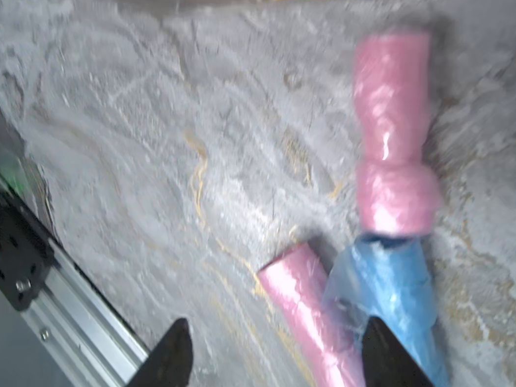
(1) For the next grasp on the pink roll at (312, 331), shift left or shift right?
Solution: right
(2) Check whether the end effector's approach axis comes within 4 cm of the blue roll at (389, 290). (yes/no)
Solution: no
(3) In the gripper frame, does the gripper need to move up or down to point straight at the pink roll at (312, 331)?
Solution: down
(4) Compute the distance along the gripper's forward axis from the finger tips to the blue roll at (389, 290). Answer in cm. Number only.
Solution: 6.6
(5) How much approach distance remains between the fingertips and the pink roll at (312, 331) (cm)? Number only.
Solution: 7.3
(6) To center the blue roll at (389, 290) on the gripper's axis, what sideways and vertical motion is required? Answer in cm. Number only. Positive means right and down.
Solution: 5.8, 5.5
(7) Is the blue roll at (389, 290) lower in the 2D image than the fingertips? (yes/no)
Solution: no
